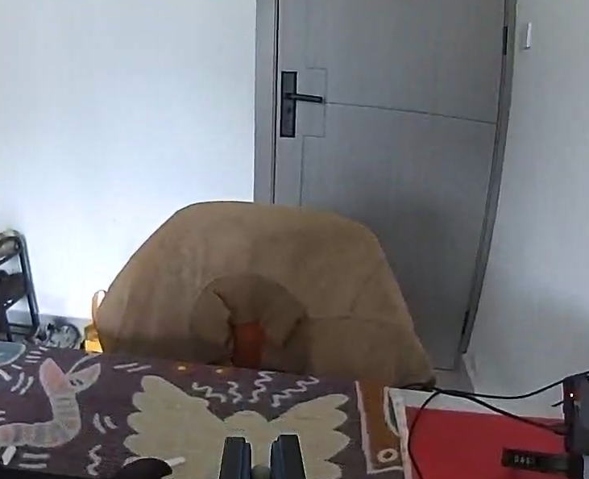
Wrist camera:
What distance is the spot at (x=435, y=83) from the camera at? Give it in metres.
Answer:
1.63 m.
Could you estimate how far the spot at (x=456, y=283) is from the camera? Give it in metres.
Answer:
1.86 m.
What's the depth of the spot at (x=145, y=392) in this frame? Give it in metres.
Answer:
0.58 m.
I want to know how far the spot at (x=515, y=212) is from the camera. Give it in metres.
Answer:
1.53 m.
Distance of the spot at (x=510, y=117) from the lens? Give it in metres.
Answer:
1.60 m.
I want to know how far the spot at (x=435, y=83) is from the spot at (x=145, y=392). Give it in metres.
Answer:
1.45 m.
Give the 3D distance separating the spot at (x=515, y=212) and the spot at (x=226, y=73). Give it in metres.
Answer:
1.08 m.
